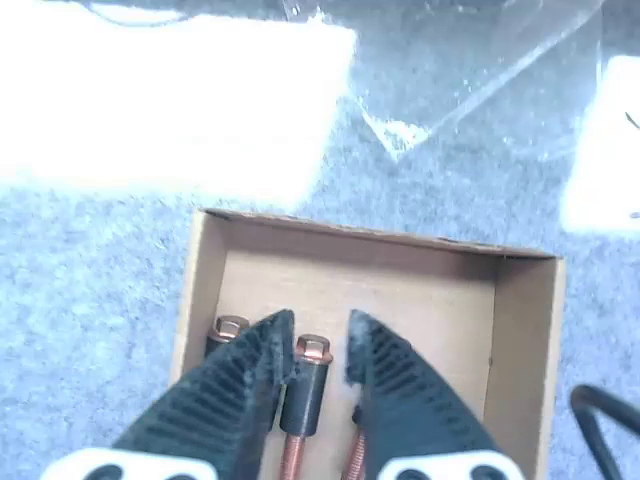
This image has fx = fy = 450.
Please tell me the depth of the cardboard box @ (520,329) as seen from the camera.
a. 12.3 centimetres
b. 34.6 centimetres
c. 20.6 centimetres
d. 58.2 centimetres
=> c. 20.6 centimetres
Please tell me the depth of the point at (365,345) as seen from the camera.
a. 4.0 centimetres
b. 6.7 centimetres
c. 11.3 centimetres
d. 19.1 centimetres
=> c. 11.3 centimetres
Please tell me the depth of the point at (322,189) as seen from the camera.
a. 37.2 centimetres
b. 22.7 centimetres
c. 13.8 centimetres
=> b. 22.7 centimetres
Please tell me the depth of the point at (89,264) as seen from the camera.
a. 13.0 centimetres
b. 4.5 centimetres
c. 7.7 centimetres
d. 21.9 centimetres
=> d. 21.9 centimetres
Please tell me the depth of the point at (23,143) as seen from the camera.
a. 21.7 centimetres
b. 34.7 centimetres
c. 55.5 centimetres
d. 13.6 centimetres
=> a. 21.7 centimetres
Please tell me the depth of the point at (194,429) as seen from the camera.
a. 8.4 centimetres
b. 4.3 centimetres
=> a. 8.4 centimetres
